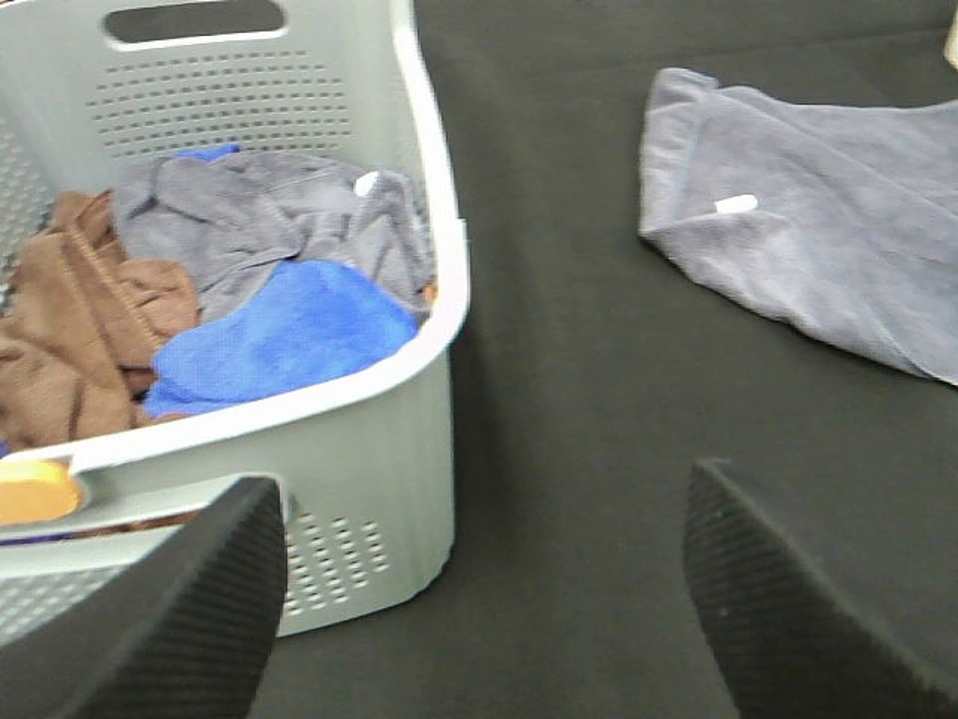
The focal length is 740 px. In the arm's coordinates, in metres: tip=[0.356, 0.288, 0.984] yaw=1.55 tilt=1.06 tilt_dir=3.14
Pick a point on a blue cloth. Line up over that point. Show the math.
Blue cloth: pixel (321, 322)
Going straight down, the gripper lands: below the image
Error right in the image ≈ -0.089 m
Error up in the image ≈ 0.217 m
Image right, in the arm's axes = (cos(yaw), sin(yaw)) = (cos(1.55), sin(1.55)) = (0.021, 1.000)
Image up, in the arm's axes = (-sin(yaw), cos(yaw)) = (-1.000, 0.021)
Move = error right × image right + error up × image up = -0.089 × (0.021, 1.000) + 0.217 × (-1.000, 0.021) = (-0.219, -0.084) m
New position = tip + move = (0.356, 0.288) + (-0.219, -0.084) = (0.137, 0.204) m
Length of the move = √((-0.219)² + (-0.084)²) = 0.235 m
Already lined up (within 0.02 m)? 0.235 ≥ 0.02, so no
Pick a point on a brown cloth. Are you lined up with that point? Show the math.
Brown cloth: pixel (95, 310)
Going straight down, the gripper lands: below the image
Error right in the image ≈ -0.215 m
Error up in the image ≈ 0.224 m
Image right, in the arm's axes = (cos(yaw), sin(yaw)) = (cos(1.55), sin(1.55)) = (0.021, 1.000)
Image up, in the arm's axes = (-sin(yaw), cos(yaw)) = (-1.000, 0.021)
Move = error right × image right + error up × image up = -0.215 × (0.021, 1.000) + 0.224 × (-1.000, 0.021) = (-0.229, -0.210) m
New position = tip + move = (0.356, 0.288) + (-0.229, -0.210) = (0.127, 0.078) m
Length of the move = √((-0.229)² + (-0.210)²) = 0.311 m
Lined up (within 0.02 m)? 0.311 ≥ 0.02, so no
